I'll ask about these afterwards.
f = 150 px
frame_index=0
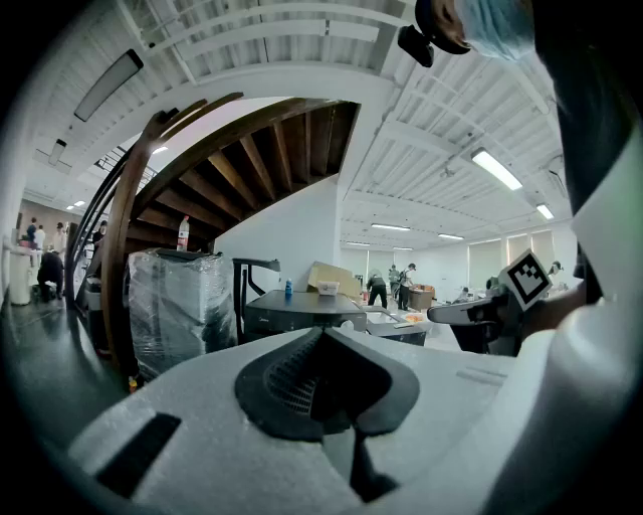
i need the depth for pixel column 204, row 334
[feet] 2.3 ft.
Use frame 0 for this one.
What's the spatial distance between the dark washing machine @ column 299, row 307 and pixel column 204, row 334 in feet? 2.0 ft.
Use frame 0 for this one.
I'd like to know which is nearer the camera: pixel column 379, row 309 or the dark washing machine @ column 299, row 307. The dark washing machine @ column 299, row 307.
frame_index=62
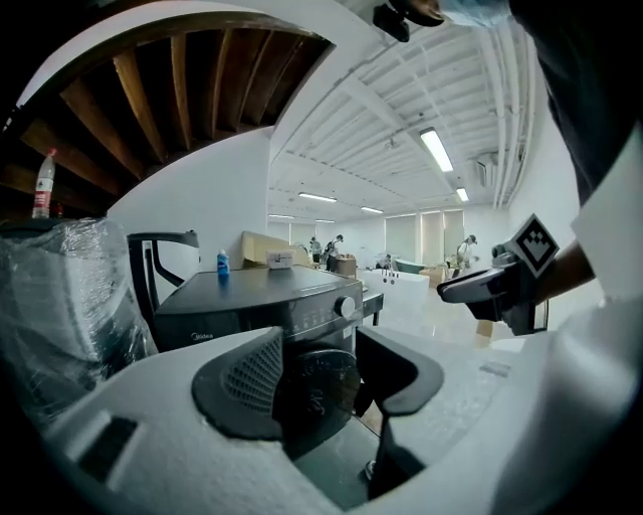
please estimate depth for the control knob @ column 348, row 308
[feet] 1.5 ft.
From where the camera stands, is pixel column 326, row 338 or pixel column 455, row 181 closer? Pixel column 326, row 338.
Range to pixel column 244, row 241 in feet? 3.6 ft.
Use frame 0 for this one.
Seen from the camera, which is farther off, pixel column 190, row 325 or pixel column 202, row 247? Pixel column 202, row 247.
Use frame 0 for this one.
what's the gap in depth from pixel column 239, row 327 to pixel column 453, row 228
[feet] 10.0 ft.
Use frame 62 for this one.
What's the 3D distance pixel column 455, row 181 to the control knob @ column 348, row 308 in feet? 15.2 ft.
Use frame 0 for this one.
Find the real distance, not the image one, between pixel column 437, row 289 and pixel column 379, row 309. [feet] 17.3 ft.
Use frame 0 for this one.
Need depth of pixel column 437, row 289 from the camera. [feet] 17.4 ft.
